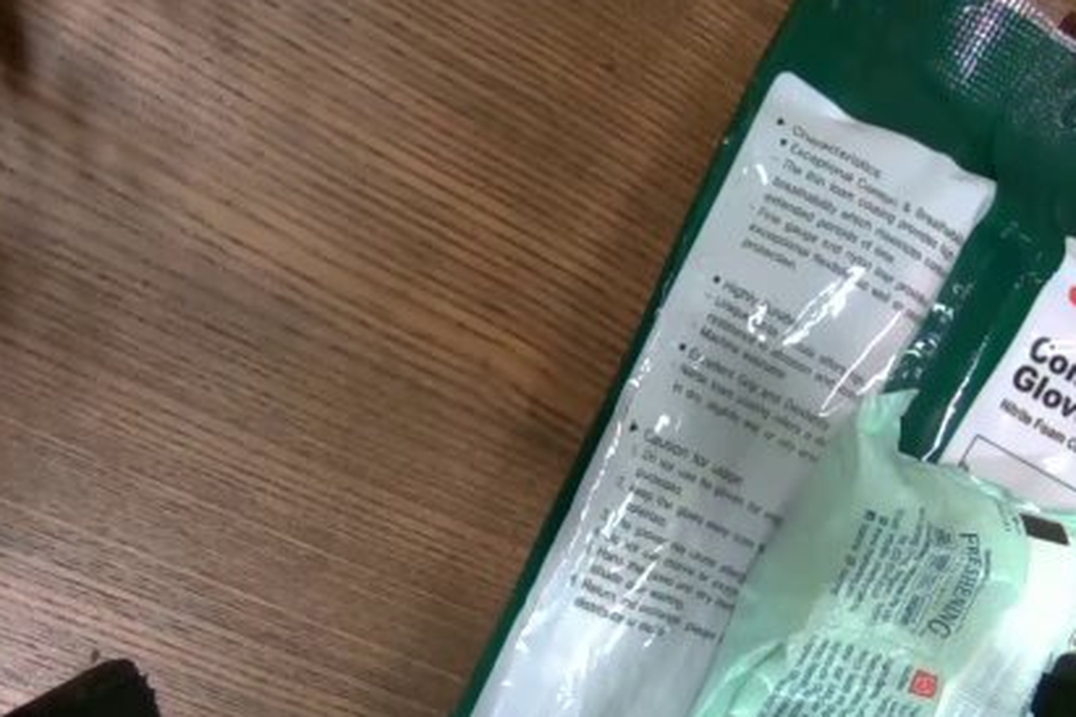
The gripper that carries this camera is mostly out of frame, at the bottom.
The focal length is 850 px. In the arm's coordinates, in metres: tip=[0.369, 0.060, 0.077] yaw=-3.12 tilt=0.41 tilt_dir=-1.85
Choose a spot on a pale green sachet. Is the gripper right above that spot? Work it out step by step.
Pale green sachet: at (928, 587)
Spot straight below the gripper: (545, 538)
Error right in the image ≈ 0.065 m
Error up in the image ≈ 0.000 m
Image right, in the arm's axes = (cos(yaw), sin(yaw)) = (cos(-3.12), sin(-3.12)) = (-1.000, -0.022)
Image up, in the arm's axes = (-sin(yaw), cos(yaw)) = (0.022, -1.000)
Move = error right × image right + error up × image up = 0.065 × (-1.000, -0.022) + 0.000 × (0.022, -1.000) = (-0.065, -0.001) m
New position = tip + move = (0.369, 0.060) + (-0.065, -0.001) = (0.304, 0.059) m
Distance to move = √((-0.065)² + (-0.001)²) = 0.065 m
Lined up (within 0.02 m)? 0.065 ≥ 0.02, so no
